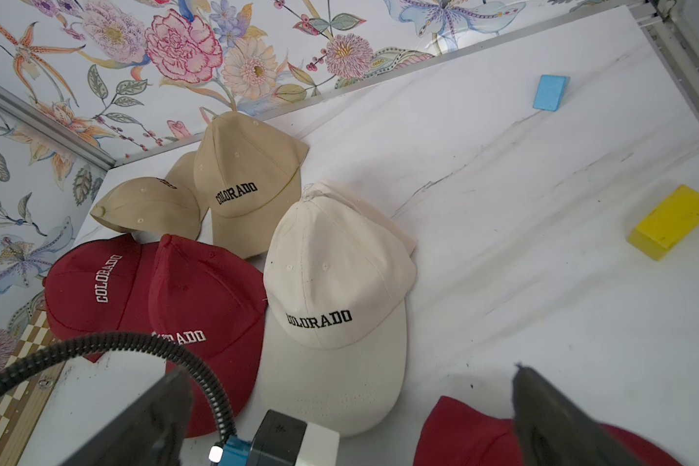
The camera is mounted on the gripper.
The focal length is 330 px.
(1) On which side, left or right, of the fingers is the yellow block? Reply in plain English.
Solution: The answer is right.
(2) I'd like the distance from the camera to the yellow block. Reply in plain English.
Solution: Somewhere near 11.5 inches.
